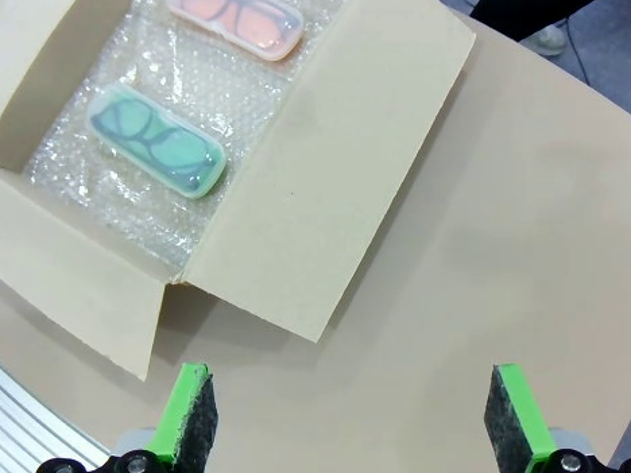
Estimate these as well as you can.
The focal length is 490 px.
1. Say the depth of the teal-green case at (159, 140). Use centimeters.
Approximately 45.7 centimeters.
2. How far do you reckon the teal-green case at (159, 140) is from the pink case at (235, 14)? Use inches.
I'd say 6.1 inches.
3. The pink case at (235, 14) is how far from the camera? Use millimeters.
Close to 473 millimeters.
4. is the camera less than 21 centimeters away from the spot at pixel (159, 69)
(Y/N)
N
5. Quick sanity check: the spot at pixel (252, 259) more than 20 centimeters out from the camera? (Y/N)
Y
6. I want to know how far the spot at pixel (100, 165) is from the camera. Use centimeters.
The depth is 47.3 centimeters.
